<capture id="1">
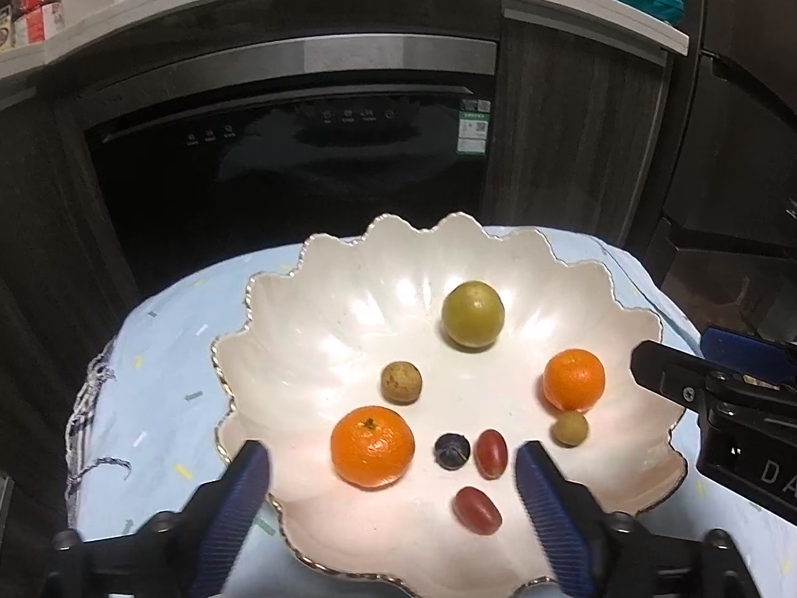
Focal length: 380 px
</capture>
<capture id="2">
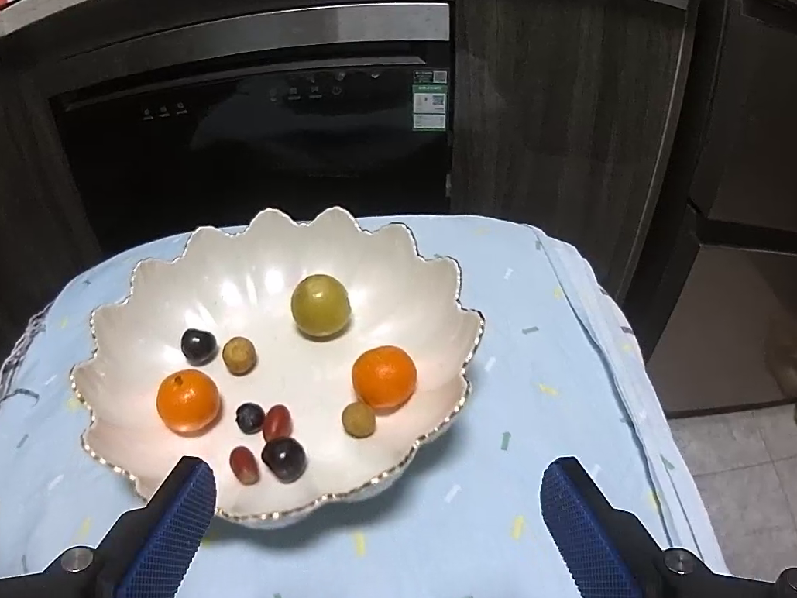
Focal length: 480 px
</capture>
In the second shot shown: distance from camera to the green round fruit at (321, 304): 14 in
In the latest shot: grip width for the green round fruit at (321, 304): 2 in
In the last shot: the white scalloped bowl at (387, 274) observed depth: 15 in
